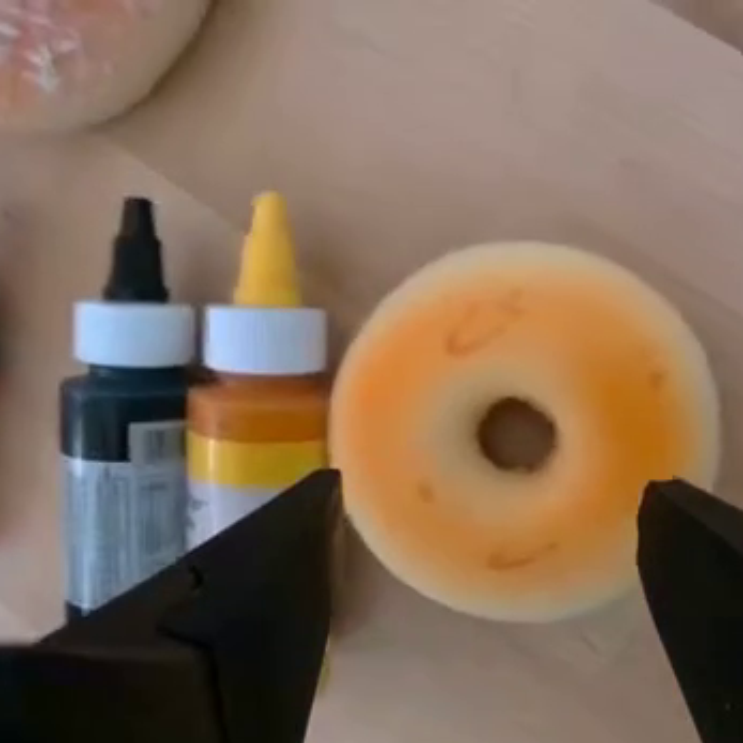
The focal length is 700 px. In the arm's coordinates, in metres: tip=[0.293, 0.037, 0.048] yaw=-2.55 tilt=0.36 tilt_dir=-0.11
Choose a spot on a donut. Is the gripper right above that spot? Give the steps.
Donut: pixel (521, 328)
Going straight down, the gripper lands at: (537, 433)
Offset right in the picture ≈ -0.002 m
Offset up in the picture ≈ 0.024 m
Picture right, in the arm's axes = (cos(yaw), sin(yaw)) = (cos(-2.55), sin(-2.55)) = (-0.830, -0.558)
Picture up, in the arm's axes = (-sin(yaw), cos(yaw)) = (0.558, -0.830)
Move = offset right × picture right + offset up × picture up = -0.002 × (-0.830, -0.558) + 0.024 × (0.558, -0.830) = (0.015, -0.019) m
Target = tip + move = (0.293, 0.037) + (0.015, -0.019) = (0.308, 0.018) m
Length of the move = √(0.015² + (-0.019)²) = 0.024 m
Lined up (within 0.02 m)? 0.024 ≥ 0.02, so no
